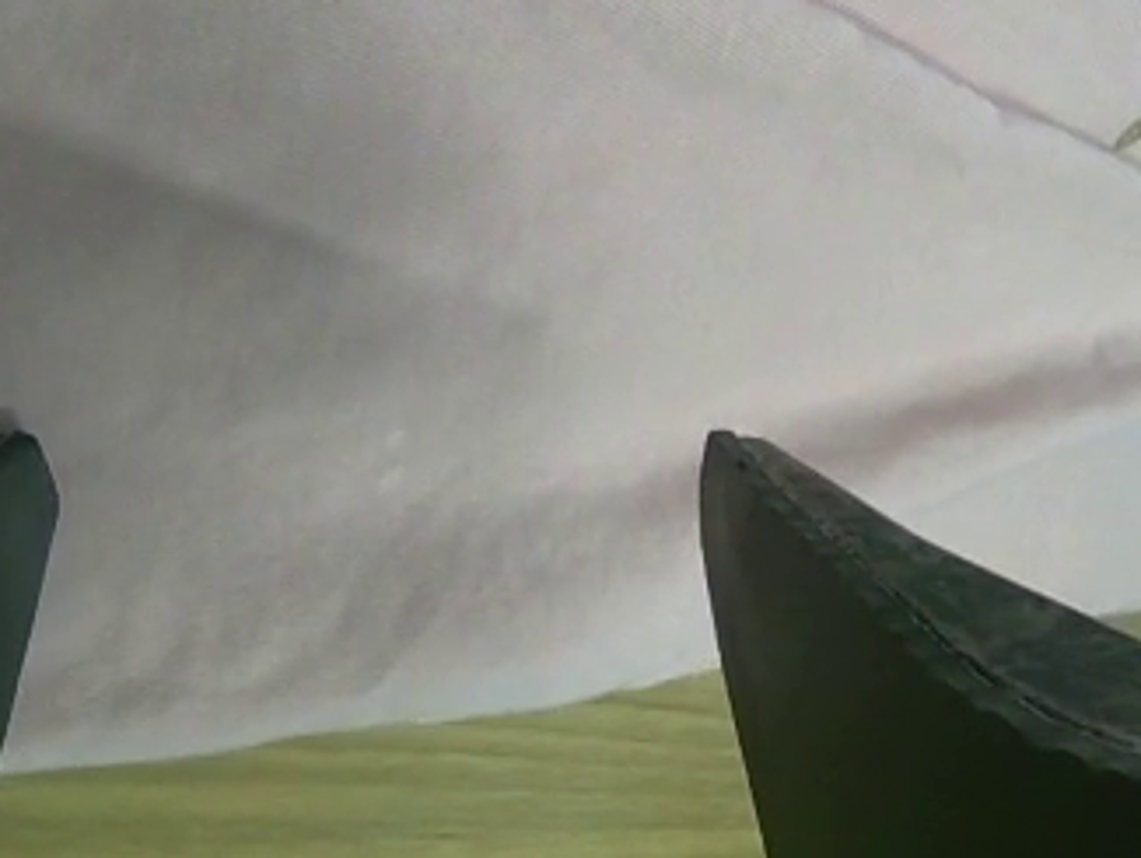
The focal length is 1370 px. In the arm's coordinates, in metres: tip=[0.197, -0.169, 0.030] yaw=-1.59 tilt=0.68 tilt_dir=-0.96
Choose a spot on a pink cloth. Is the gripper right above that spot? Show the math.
Pink cloth: pixel (341, 89)
Where the gripper would land: (271, 375)
Error right in the picture ~ 0.010 m
Error up in the picture ~ 0.034 m
Picture right, in the arm's axes = (cos(yaw), sin(yaw)) = (cos(-1.59), sin(-1.59)) = (-0.019, -1.000)
Picture up, in the arm's axes = (-sin(yaw), cos(yaw)) = (1.000, -0.019)
Move = error right * picture right + error up * picture up = 0.010 * (-0.019, -1.000) + 0.034 * (1.000, -0.019) = (0.034, -0.011) m
New position = tip + move = (0.197, -0.169) + (0.034, -0.011) = (0.231, -0.180) m
Length of the move = sqrt(0.034**2 + (-0.011)**2) = 0.036 m
Lined up (within 0.02 m)? 0.036 >= 0.02, so no
